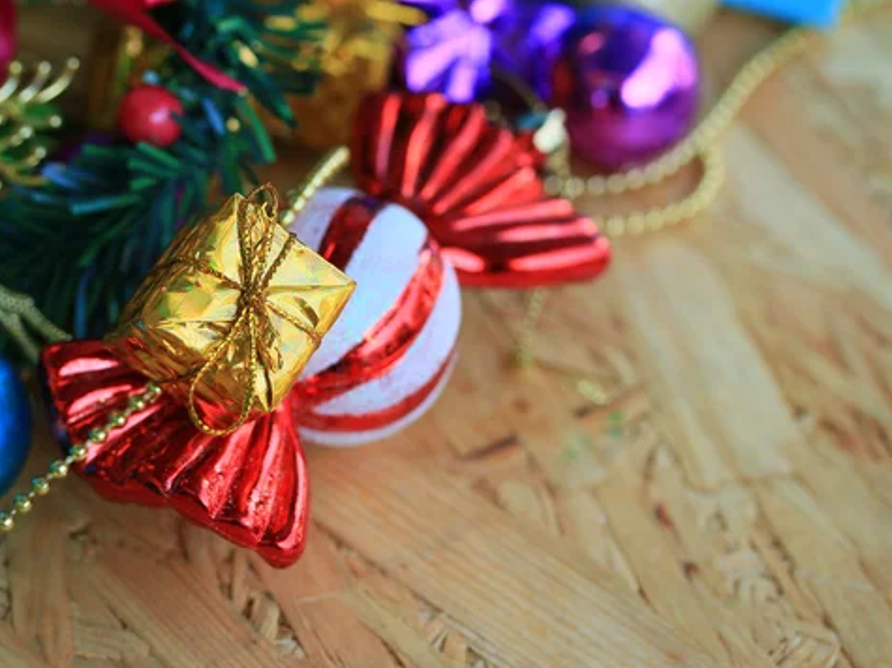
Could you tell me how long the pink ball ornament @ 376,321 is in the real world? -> 1.6 inches
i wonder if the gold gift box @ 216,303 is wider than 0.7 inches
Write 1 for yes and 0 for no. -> 1
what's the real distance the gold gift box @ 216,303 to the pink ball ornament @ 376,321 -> 1.2 inches
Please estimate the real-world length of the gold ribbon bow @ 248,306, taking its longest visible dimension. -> 1.5 inches
